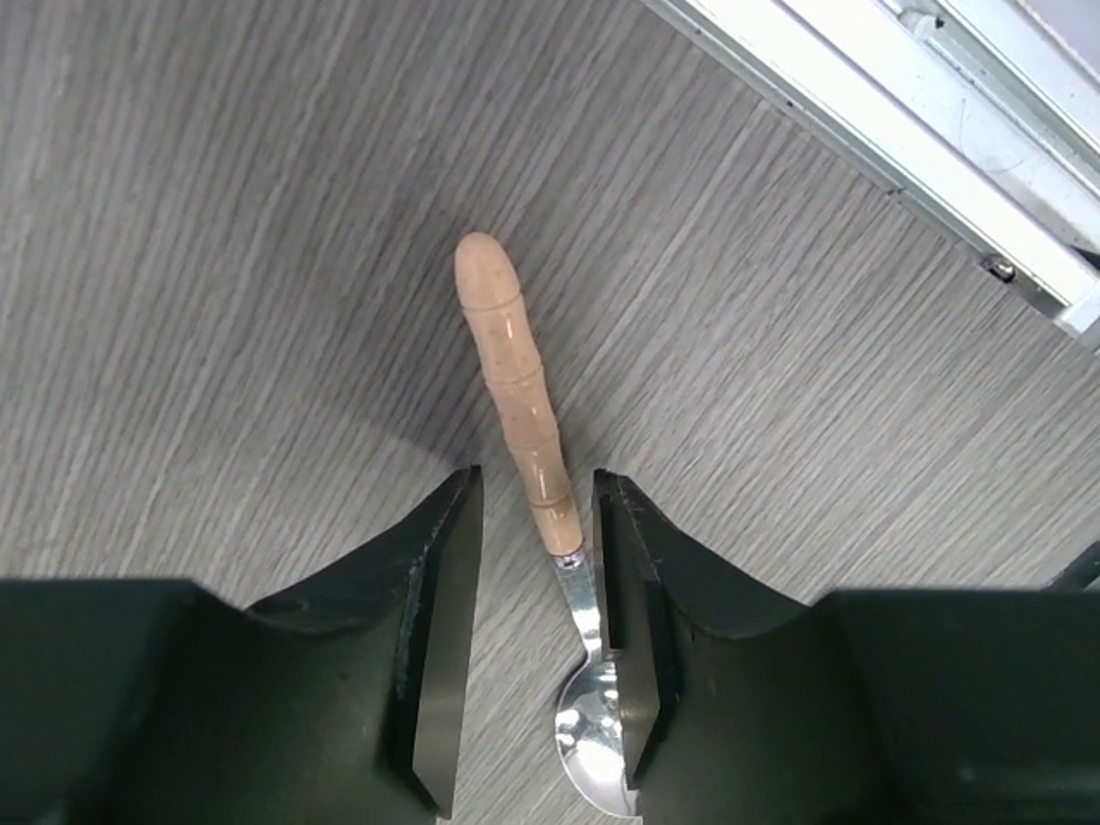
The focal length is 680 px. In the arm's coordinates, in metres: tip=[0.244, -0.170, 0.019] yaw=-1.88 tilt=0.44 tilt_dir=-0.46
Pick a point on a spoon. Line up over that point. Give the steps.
Spoon: at (586, 721)
Spot straight below the gripper: (540, 492)
Gap right in the image ~ 0.015 m
Gap up in the image ~ -0.086 m
Image right, in the arm's axes = (cos(yaw), sin(yaw)) = (cos(-1.88), sin(-1.88)) = (-0.304, -0.953)
Image up, in the arm's axes = (-sin(yaw), cos(yaw)) = (0.953, -0.304)
Move = gap right * image right + gap up * image up = 0.015 * (-0.304, -0.953) + (-0.086) * (0.953, -0.304) = (-0.087, 0.012) m
Goal = tip + move = (0.244, -0.170) + (-0.087, 0.012) = (0.157, -0.158) m
Length of the move = sqrt((-0.087)**2 + 0.012**2) = 0.088 m
Lined up already (within 0.02 m)? 0.088 >= 0.02, so no
